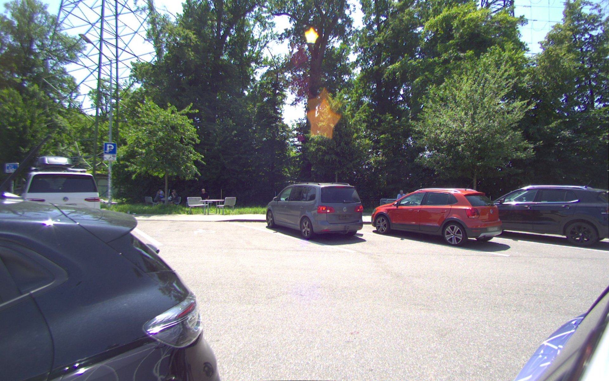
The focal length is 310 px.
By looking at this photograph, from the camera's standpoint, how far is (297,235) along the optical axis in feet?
31.3

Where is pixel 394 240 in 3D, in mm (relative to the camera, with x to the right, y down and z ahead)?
(2673, 1458, 8916)

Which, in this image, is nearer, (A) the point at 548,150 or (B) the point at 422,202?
(B) the point at 422,202

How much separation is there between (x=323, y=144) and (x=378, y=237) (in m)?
9.97

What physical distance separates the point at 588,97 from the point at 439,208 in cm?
2473

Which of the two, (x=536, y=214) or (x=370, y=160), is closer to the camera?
(x=536, y=214)

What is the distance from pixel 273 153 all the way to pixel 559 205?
2151cm

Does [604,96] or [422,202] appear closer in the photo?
[422,202]

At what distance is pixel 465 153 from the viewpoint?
1751 cm

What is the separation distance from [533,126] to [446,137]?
23.8 ft

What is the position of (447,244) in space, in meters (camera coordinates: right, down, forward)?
(3.88, 1.46, 8.33)

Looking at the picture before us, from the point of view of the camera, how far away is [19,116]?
88.1 ft

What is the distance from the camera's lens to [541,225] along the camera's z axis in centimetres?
910

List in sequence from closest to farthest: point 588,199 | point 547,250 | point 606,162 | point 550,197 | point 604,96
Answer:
1. point 547,250
2. point 588,199
3. point 550,197
4. point 606,162
5. point 604,96

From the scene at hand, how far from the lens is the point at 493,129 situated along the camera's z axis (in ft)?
52.5

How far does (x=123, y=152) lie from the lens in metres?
30.2

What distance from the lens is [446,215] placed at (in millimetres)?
8499

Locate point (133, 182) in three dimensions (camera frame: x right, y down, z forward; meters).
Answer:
(-16.18, -0.39, 30.47)

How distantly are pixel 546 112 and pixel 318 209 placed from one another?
21097 millimetres

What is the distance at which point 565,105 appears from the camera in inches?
816

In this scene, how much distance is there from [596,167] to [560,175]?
2.23 meters

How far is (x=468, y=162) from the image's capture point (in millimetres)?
17180

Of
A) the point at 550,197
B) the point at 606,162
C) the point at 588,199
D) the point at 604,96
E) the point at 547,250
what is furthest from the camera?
the point at 604,96
